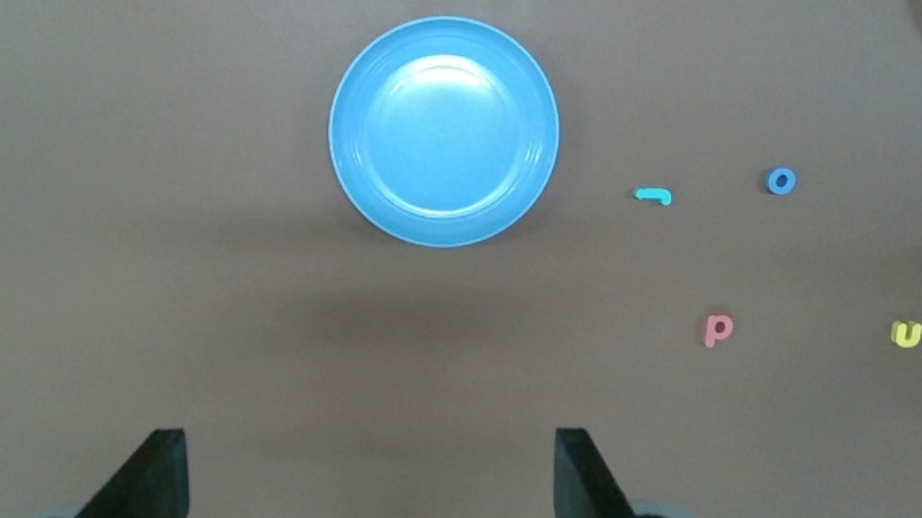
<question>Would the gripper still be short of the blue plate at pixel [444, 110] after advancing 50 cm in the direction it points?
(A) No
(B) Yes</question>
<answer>(A) No</answer>
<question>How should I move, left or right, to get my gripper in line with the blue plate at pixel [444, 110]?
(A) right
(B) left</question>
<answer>(A) right</answer>
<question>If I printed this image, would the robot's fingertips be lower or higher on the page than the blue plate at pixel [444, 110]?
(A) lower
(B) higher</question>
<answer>(A) lower</answer>
